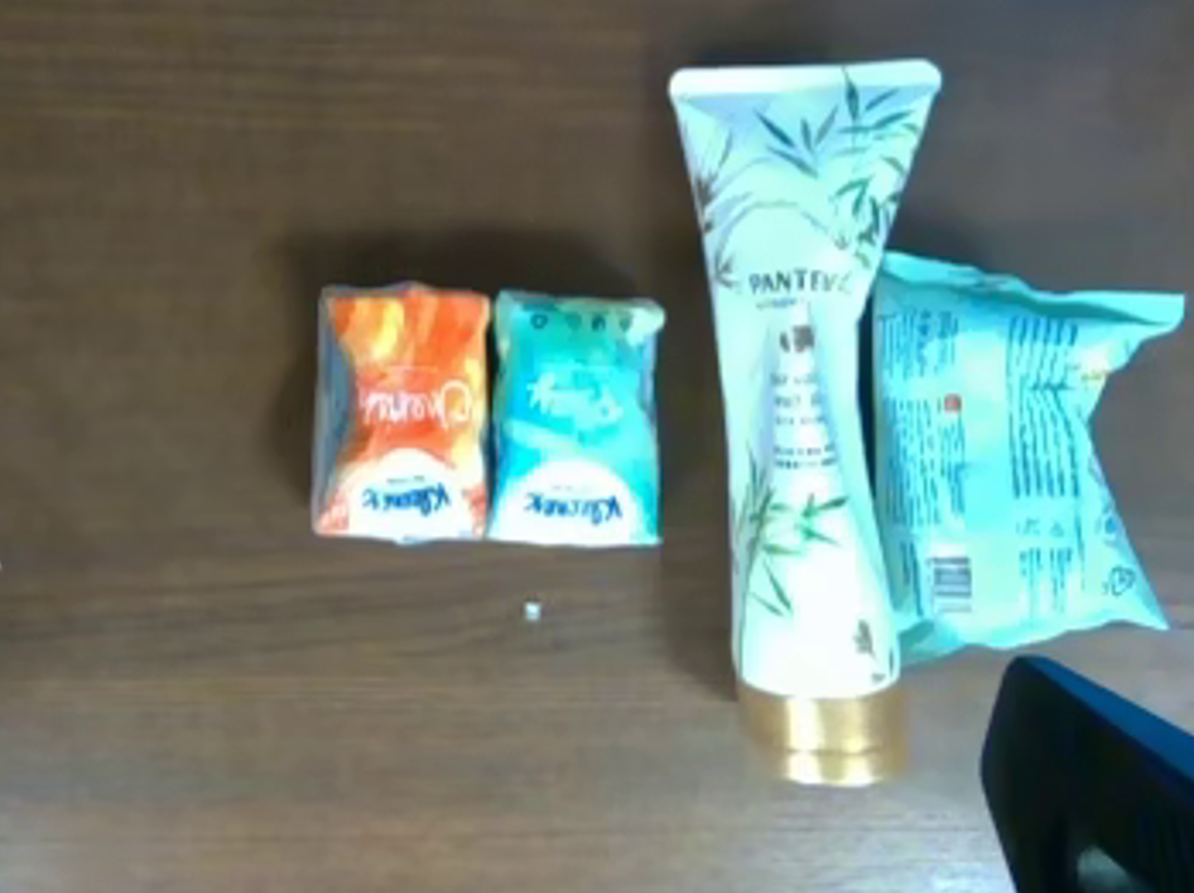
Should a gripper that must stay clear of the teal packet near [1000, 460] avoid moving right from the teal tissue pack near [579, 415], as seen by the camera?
Yes
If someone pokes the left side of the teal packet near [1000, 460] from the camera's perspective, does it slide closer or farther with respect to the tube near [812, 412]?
Farther
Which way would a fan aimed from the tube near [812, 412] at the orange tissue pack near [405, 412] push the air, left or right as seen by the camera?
Left
